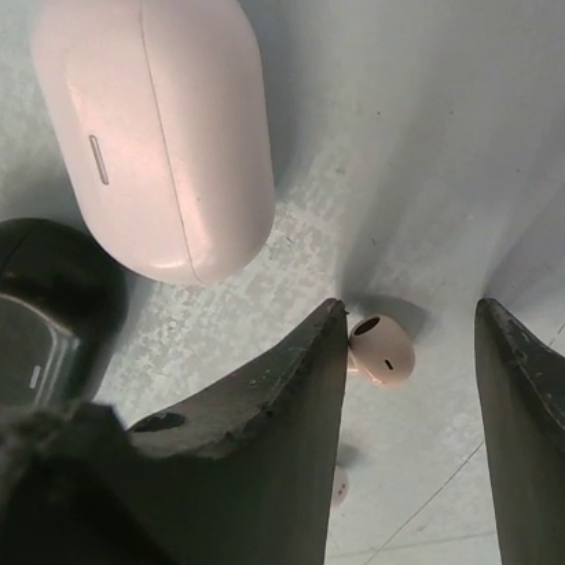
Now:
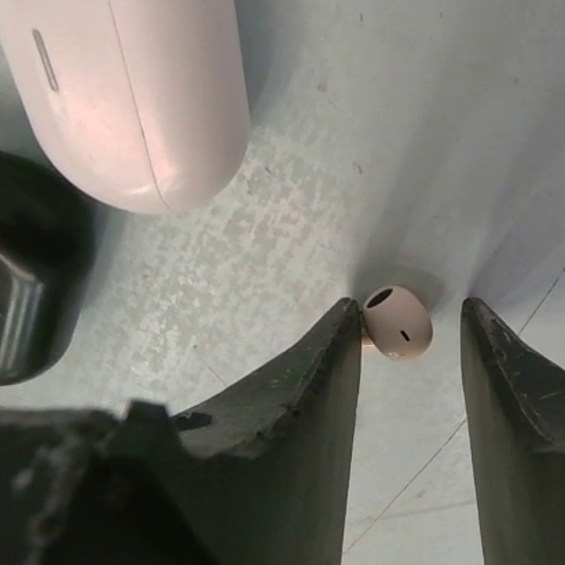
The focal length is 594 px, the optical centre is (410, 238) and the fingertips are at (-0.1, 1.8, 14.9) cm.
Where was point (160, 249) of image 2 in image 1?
[185, 305]
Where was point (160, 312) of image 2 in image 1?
[182, 360]
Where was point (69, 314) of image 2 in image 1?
[100, 363]
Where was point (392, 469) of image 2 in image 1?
[395, 505]
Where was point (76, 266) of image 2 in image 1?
[109, 324]
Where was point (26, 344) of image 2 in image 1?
[60, 390]
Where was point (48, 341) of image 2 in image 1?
[80, 387]
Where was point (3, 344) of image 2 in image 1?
[40, 391]
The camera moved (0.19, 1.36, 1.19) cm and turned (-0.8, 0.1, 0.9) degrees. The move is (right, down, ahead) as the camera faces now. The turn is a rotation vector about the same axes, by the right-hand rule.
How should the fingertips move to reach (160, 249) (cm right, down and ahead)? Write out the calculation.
Same point in image 1: (185, 305)
Lens distortion: small
With the camera's turn undone = (185, 305) rotated by (0.8, -0.1, -0.9) degrees = (185, 300)
Disparity in y = 300 - 249 = 51 px
Pixels from centre = 300 - 238 = 62 px
Depth = (focal length * move down - pixels from centre * move ahead) / disparity = (594 * 1.36 - 62 * 1.19) / 51 = (807.84 - 73.78) / 51 = 734.06 / 51 = 14.4 cm
Right of the camera = (x - centre x) * depth / focal length = (160 - 410) * 14.4 / 594 = -6.1 cm
Down from the camera = (y - centre y) * depth / focal length = (249 - 238) * 14.4 / 594 = 0.3 cm
From the fingertips = (right, down, depth) - fingertips = (-6.1, 0.3, 14.4) - (-0.1, 1.8, 14.9) = (-6.0, -1.5, -0.5) cm
Between the fingers? no
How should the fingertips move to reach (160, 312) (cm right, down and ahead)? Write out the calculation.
Same point in image 1: (182, 360)
Lens distortion: small
With the camera's turn undone = (182, 360) rotated by (0.8, -0.1, -0.9) degrees = (183, 355)
Disparity in y = 355 - 312 = 43 px
Pixels from centre = 355 - 238 = 117 px
Depth = (focal length * move down - pixels from centre * move ahead) / disparity = (594 * 1.36 - 117 * 1.19) / 43 = (807.84 - 139.23) / 43 = 668.61 / 43 = 15.5 cm
Right of the camera = (x - centre x) * depth / focal length = (160 - 410) * 15.5 / 594 = -6.5 cm
Down from the camera = (y - centre y) * depth / focal length = (312 - 238) * 15.5 / 594 = 1.9 cm
From the fingertips = (right, down, depth) - fingertips = (-6.5, 1.9, 15.5) - (-0.1, 1.8, 14.9) = (-6.4, 0.1, 0.6) cm
Between the fingers? no
